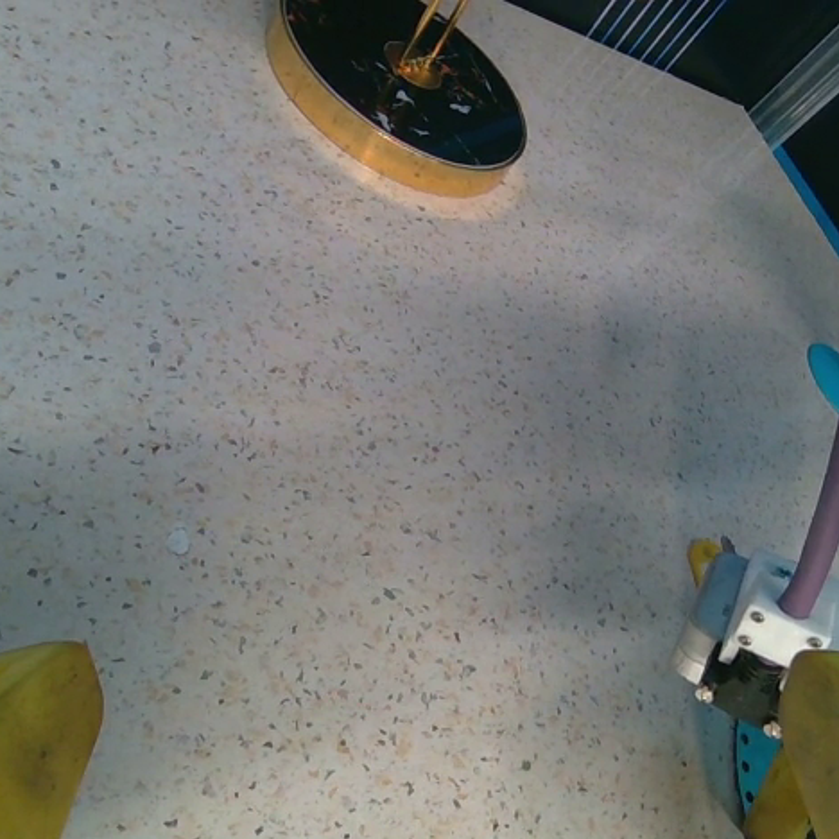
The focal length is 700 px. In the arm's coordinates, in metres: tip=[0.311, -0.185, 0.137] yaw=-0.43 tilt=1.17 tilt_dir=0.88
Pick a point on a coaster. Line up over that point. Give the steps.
Coaster: pixel (402, 90)
Spot straight below the gripper: (190, 796)
Gap right in the image ≈ 0.032 m
Gap up in the image ≈ 0.333 m
Image right, in the arm's axes = (cos(yaw), sin(yaw)) = (cos(-0.43), sin(-0.43)) = (0.909, -0.417)
Image up, in the arm's axes = (-sin(yaw), cos(yaw)) = (0.417, 0.909)
Move = gap right × image right + gap up × image up = 0.032 × (0.909, -0.417) + 0.333 × (0.417, 0.909) = (0.168, 0.289) m
Target = tip + move = (0.311, -0.185) + (0.168, 0.289) = (0.479, 0.104) m
Distance to move = √(0.168² + 0.289²) = 0.334 m
Already lined up (within 0.02 m)? 0.334 ≥ 0.02, so no
